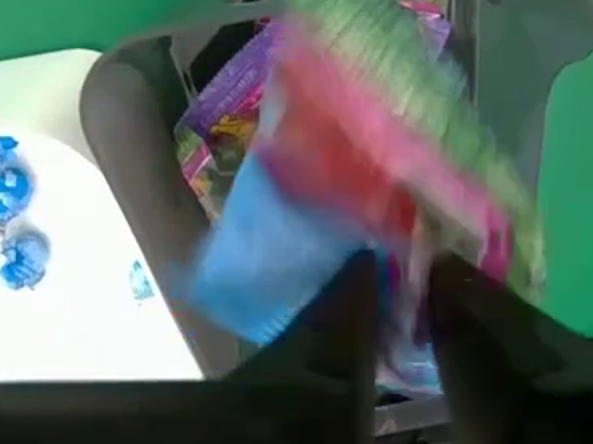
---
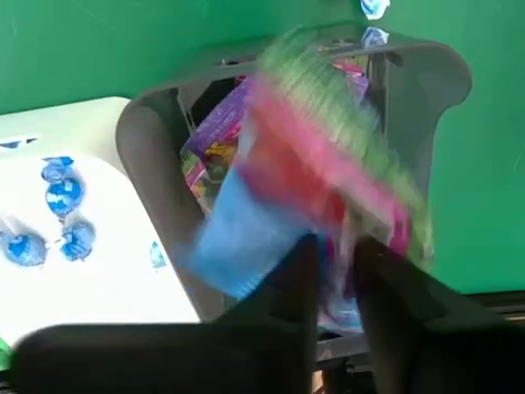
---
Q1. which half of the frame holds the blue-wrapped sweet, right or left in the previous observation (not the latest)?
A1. left

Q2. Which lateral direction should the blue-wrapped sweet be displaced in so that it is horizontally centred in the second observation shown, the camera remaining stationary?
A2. right

